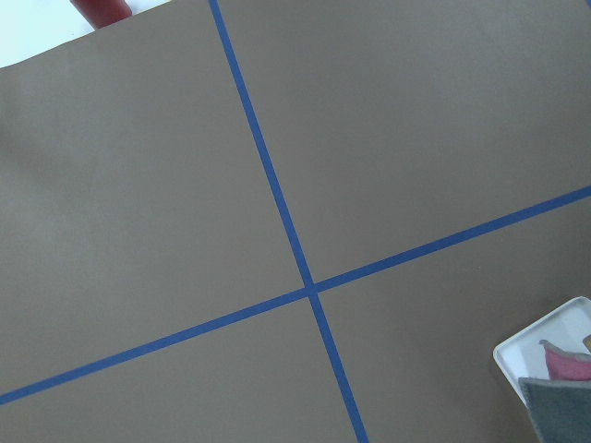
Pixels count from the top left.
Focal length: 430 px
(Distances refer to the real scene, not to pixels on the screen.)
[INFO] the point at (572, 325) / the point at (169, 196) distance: 43.0 cm
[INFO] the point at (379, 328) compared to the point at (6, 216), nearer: The point at (379, 328)
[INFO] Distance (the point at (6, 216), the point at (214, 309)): 27.6 cm
